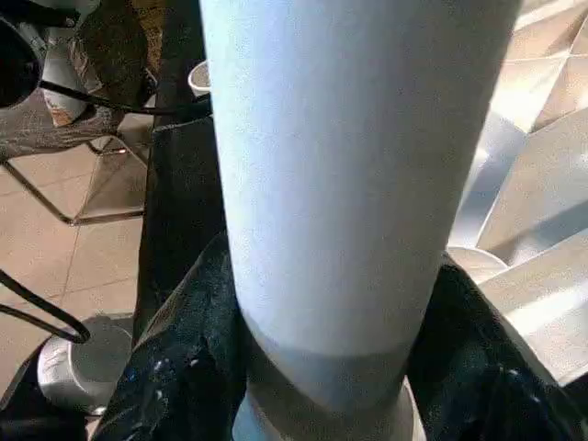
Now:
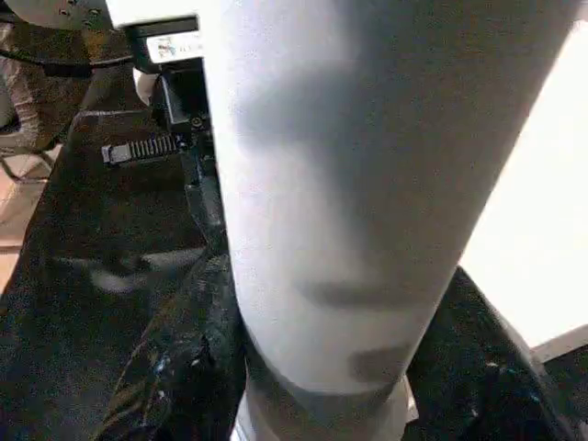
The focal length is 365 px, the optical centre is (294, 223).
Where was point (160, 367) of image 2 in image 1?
on the gripper
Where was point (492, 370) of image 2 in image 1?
on the gripper
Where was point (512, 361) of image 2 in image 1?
on the gripper
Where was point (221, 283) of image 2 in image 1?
on the gripper
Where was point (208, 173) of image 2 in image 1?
hidden
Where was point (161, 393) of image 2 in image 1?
on the gripper
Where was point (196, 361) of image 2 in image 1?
on the gripper
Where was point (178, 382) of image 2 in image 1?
on the gripper
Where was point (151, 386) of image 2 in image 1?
on the gripper
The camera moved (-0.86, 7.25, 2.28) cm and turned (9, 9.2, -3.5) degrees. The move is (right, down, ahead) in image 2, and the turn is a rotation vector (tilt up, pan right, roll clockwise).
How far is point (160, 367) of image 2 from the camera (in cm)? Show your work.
In image 1: it moves with the camera, so can't triangulate
Depth: about 5.6 cm
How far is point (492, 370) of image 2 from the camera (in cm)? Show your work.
In image 1: it moves with the camera, so can't triangulate
Depth: about 5.9 cm
